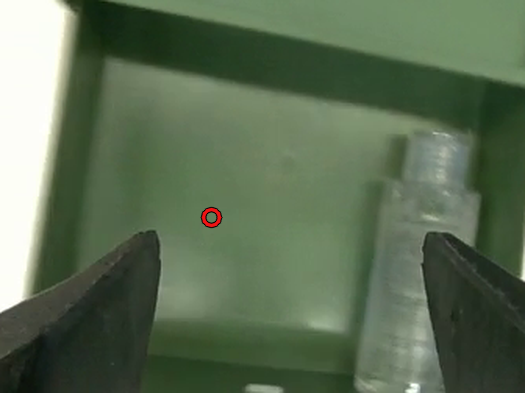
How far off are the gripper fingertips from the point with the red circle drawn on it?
About 13.7 centimetres.
